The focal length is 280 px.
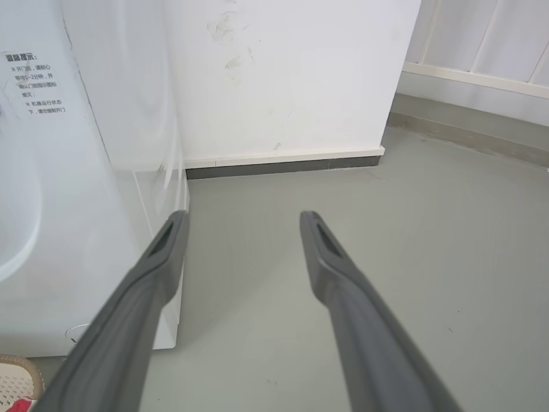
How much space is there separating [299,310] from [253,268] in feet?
0.48

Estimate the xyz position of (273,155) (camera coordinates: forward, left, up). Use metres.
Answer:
(0.957, 0.006, 0.172)

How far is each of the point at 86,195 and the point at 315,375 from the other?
48.2 cm

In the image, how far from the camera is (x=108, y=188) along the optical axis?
0.26 m

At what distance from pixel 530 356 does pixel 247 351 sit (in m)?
0.53

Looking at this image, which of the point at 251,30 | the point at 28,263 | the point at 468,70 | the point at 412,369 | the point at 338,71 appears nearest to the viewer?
the point at 412,369

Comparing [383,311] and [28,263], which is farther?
[28,263]

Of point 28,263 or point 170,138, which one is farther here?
point 170,138

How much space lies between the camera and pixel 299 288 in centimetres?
65.3

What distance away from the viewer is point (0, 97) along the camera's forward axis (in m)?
0.21

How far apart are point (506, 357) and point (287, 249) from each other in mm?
472

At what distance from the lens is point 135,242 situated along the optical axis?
31.9cm

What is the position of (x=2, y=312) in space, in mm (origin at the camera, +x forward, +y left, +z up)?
(355, 395, -156)

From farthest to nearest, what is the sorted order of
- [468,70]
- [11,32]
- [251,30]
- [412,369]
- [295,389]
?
[468,70] → [251,30] → [295,389] → [11,32] → [412,369]

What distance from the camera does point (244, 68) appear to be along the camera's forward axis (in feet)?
2.54

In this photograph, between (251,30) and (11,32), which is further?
(251,30)

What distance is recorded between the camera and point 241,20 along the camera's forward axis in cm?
70.0

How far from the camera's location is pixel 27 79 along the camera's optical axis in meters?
0.19

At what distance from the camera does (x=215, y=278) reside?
2.164 feet

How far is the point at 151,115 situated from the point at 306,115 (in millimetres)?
554

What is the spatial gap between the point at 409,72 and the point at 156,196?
1.41 metres

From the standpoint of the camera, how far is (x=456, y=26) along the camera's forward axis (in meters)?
1.21

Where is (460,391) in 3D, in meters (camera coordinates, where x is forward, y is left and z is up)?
(0.511, -0.318, -0.318)
